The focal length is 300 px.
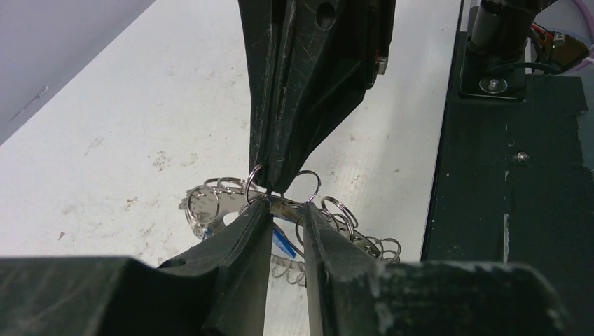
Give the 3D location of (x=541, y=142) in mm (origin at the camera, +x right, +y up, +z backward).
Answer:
(260, 31, -315)

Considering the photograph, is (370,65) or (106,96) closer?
(370,65)

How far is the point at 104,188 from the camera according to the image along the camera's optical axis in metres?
0.42

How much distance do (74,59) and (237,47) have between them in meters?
0.40

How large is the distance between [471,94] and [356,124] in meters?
0.14

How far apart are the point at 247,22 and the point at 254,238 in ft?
0.30

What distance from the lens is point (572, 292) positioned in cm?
23.8

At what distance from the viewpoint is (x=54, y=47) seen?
62.2 centimetres

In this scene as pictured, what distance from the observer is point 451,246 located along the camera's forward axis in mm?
278

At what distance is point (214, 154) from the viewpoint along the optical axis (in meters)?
0.41

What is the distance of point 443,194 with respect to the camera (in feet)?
1.01

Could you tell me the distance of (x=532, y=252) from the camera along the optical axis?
10.22 inches

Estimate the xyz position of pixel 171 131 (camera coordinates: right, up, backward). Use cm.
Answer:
(-18.7, 6.2, -45.7)

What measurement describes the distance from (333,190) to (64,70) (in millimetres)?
674

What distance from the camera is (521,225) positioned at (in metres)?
0.27

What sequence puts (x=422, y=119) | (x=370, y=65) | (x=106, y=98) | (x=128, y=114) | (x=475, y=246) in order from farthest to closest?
(x=106, y=98) → (x=128, y=114) → (x=422, y=119) → (x=475, y=246) → (x=370, y=65)

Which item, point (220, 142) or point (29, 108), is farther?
point (29, 108)
